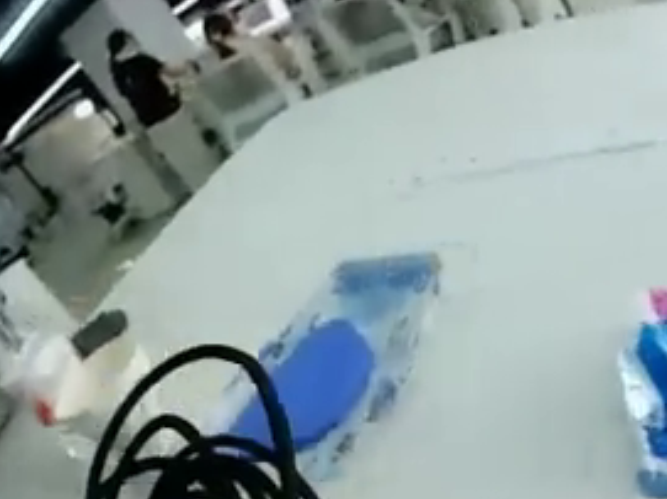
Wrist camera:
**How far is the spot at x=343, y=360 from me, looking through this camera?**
about 31.4 cm

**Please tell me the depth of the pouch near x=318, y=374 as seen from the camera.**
about 31.4 cm

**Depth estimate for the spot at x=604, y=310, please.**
about 26.6 cm

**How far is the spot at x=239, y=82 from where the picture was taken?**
about 283.9 cm

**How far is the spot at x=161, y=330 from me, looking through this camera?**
about 51.8 cm

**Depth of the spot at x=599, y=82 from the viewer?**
about 54.1 cm

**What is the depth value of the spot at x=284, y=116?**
about 115.7 cm

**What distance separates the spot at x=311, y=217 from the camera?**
about 56.8 cm

